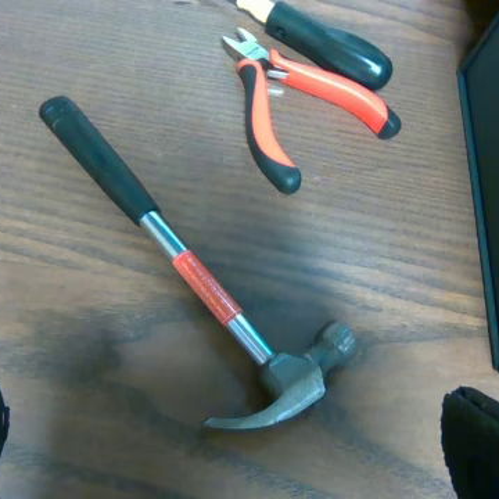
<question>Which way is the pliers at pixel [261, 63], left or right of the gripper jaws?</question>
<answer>The pliers at pixel [261, 63]? right.</answer>
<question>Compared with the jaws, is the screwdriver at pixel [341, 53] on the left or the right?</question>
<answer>I'm going with right.</answer>
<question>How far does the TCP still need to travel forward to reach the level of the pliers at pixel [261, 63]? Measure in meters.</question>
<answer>The pliers at pixel [261, 63] is 0.191 m ahead.</answer>
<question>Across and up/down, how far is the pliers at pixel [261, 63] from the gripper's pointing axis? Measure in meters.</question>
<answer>Go 0.019 m right and 0.057 m up.</answer>
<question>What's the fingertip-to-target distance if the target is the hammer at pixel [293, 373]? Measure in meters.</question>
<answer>Something like 0.076 m.</answer>
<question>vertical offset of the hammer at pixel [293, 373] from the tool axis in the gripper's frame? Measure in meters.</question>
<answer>The gripper should go 0.041 m down.</answer>
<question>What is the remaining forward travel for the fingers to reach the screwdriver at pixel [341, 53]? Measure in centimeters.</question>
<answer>Around 19.4 cm forward.</answer>
